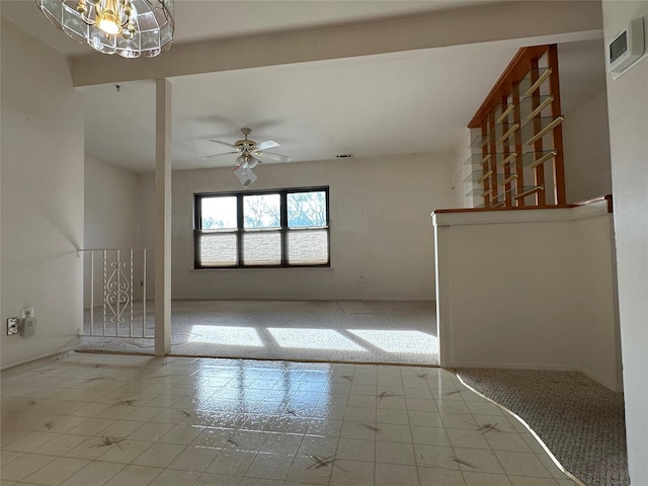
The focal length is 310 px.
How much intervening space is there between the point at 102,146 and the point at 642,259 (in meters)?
6.06

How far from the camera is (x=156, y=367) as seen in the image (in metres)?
2.28

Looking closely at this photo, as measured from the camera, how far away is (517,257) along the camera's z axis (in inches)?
85.4

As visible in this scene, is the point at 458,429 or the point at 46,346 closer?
the point at 458,429

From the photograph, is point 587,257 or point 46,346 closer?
point 587,257

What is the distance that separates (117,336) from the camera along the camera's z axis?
9.64 ft

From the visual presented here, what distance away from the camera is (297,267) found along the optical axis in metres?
5.81

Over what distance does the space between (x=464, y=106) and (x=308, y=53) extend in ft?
7.22

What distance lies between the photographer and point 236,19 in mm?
2361

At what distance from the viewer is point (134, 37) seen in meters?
1.62

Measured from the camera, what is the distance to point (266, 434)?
1379 mm

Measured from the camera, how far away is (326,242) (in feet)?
19.0

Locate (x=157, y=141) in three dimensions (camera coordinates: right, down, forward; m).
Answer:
(-1.44, -0.88, 2.68)

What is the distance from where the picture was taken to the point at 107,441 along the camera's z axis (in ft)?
4.38

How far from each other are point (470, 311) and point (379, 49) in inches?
83.3

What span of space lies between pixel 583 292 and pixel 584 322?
20 cm

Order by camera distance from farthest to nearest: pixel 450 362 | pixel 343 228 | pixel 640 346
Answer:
1. pixel 343 228
2. pixel 450 362
3. pixel 640 346

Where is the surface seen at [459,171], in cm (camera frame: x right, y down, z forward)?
(217, -115, 497)

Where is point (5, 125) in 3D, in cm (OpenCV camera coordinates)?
(-235, -87, 228)

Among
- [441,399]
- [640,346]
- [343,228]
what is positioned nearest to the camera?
[640,346]

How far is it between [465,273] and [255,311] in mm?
3201

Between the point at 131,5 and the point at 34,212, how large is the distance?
1.98 metres
